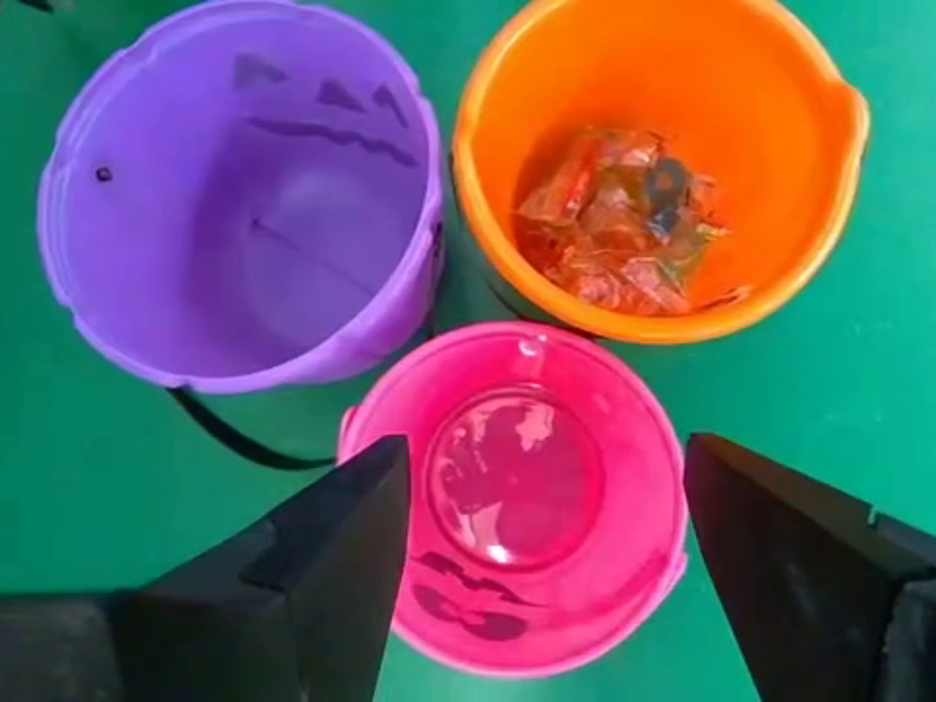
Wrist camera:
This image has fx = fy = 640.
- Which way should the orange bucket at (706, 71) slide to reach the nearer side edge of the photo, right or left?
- right
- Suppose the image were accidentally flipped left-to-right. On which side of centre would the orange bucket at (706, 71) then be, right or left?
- left
